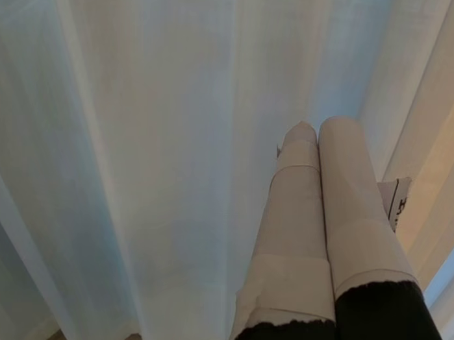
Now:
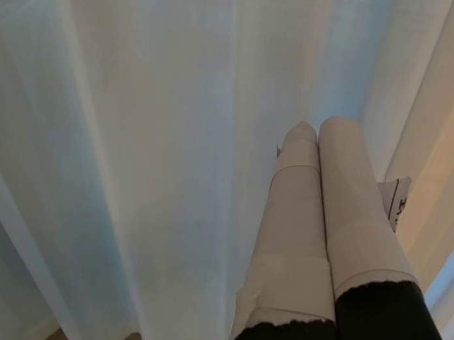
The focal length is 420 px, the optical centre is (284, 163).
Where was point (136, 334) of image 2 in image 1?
[136, 335]
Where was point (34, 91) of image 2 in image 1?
[34, 92]
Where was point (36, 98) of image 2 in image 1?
[36, 99]
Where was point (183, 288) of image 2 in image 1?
[183, 289]
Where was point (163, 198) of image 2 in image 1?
[163, 199]
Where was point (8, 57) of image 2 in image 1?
[9, 58]
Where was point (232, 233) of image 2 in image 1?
[232, 234]
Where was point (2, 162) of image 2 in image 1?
[3, 163]
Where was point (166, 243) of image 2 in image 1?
[166, 244]
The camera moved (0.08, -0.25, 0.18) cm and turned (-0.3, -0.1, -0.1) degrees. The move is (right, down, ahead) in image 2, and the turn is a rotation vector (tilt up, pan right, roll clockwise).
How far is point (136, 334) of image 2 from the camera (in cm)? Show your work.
Match in image 1: (136, 335)
Lens distortion: small
Without the rotation = (136, 335) rotated by (0.3, 0.1, 0.1) degrees = (137, 332)
Shift in y = 332 - 334 = -2 px, too small to triangulate
Estimated depth ≈ 108.8 cm
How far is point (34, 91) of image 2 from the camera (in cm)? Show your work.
Match in image 1: (34, 92)
Lens distortion: small
Without the rotation = (34, 92) rotated by (0.3, 0.1, 0.1) degrees = (35, 89)
Shift in y = 89 - 91 = -2 px, too small to triangulate
Estimated depth ≈ 60.1 cm
